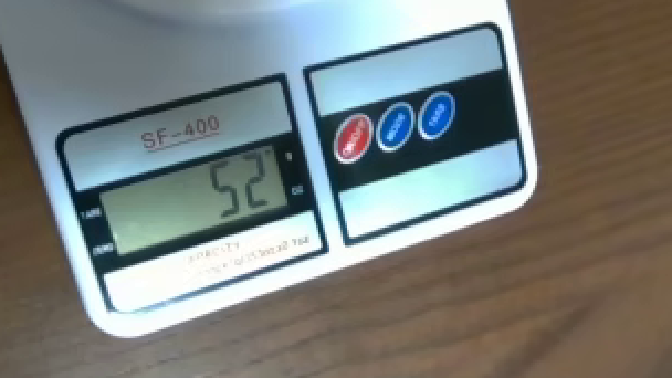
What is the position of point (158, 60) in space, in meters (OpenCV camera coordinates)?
(-0.050, -0.035, 0.199)

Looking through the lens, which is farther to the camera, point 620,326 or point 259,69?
point 620,326

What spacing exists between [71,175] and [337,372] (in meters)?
0.11

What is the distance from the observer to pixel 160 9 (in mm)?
196

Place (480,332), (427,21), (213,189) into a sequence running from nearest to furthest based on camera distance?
(213,189) < (427,21) < (480,332)

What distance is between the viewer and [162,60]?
0.20m

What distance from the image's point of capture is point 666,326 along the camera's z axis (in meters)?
0.28

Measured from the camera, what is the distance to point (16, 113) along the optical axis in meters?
0.21

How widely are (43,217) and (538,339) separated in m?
0.17

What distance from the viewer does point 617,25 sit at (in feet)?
0.91

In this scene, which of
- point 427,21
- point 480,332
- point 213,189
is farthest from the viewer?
point 480,332

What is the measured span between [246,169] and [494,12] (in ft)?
0.31

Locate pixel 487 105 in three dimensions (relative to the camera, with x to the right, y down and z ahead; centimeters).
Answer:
(4.8, -2.7, 23.6)

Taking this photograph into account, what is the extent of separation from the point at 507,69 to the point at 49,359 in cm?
16.9

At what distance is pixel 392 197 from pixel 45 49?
4.31 inches

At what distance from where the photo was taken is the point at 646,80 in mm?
280

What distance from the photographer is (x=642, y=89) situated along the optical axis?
27.9 centimetres

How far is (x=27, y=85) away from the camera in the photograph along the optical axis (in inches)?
7.41

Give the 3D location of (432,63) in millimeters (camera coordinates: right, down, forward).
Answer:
(29, -39, 228)

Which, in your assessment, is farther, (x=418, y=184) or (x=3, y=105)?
(x=418, y=184)

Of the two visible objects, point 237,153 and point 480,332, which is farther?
point 480,332

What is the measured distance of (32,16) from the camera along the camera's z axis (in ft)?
0.62

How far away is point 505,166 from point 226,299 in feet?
0.33
